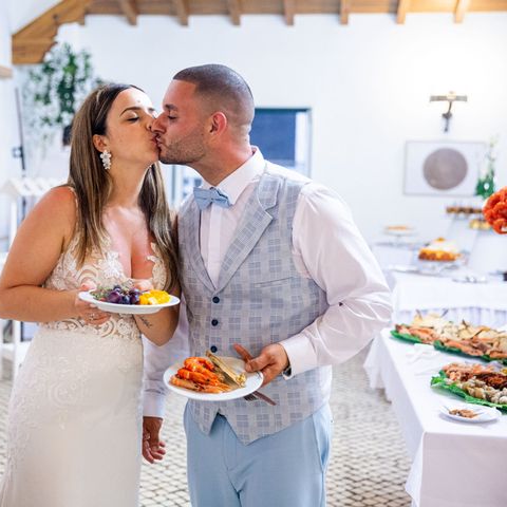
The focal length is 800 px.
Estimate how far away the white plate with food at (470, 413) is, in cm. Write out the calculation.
Endpoints: (439, 411), (500, 416)
Real span ≈ 16.7 cm
Span in the image = √((500 - 439)² + (416 - 411)²) = 61 px
Depth = focal length · real span / span in the image = 800 · 16.7 / 61 = 219.0 cm
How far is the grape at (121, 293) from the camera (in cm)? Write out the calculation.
Endpoints: (91, 292), (141, 295)
Real span ≈ 12.2 cm
Span in the image = √((141 - 91)² + (295 - 292)²) = 50 px
Depth = focal length · real span / span in the image = 800 · 12.2 / 50 = 195.2 cm
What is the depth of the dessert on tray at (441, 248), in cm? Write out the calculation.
Endpoints: (417, 253), (460, 253)
Real span ≈ 29.2 cm
Span in the image = 460 - 417 = 43 px
Depth = focal length · real span / span in the image = 800 · 29.2 / 43 = 543.3 cm
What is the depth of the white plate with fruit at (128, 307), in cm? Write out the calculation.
Endpoints: (79, 299), (179, 298)
Real span ≈ 23.7 cm
Span in the image = √((179 - 79)² + (299 - 298)²) = 100 px
Depth = focal length · real span / span in the image = 800 · 23.7 / 100 = 189.6 cm
